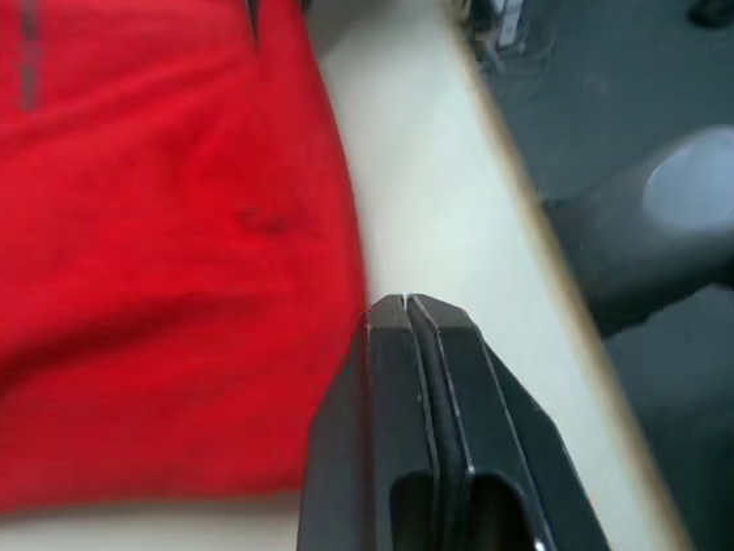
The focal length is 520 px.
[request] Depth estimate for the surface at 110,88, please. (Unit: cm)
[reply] ~17.4 centimetres
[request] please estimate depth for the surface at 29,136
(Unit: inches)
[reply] ~6.5 inches
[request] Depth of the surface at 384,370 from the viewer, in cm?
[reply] ~6.7 centimetres
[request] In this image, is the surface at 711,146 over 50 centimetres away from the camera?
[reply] no
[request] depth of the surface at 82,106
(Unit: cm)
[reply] ~17.0 centimetres
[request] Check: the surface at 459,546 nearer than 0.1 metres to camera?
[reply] yes
